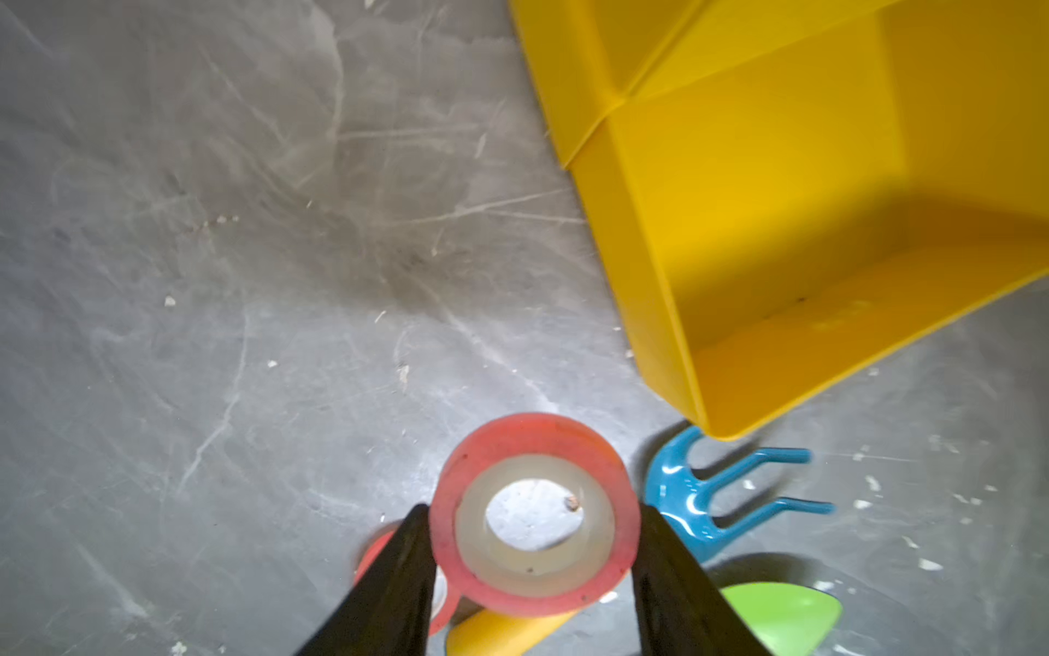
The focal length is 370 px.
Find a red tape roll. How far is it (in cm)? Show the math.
Location: (526, 584)
Endpoints: (430, 514), (639, 514)
Apparent span = 639 - 430 = 209 px
Real span: about 5.0 cm
Depth = focal length * real span / apparent span = 370 * 5.0 / 209 = 8.9 cm
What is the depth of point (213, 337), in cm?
17.2
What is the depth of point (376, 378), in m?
0.18
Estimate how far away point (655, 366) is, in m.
0.17
